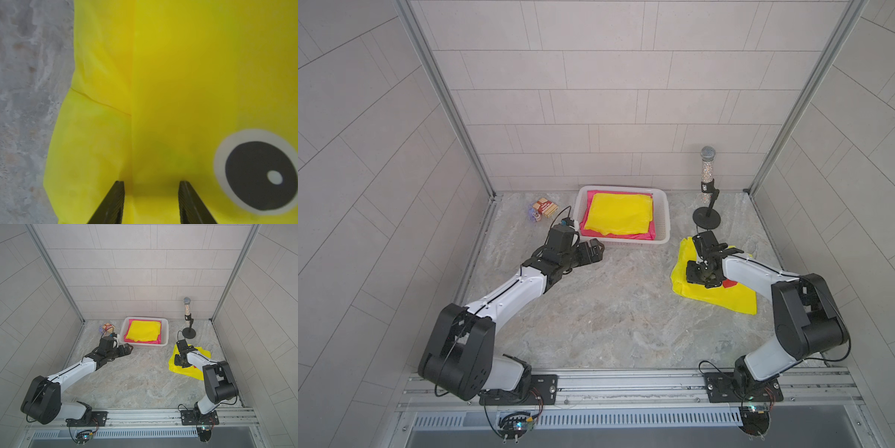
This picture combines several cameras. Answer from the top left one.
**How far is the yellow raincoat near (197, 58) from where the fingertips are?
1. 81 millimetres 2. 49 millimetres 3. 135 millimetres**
1.

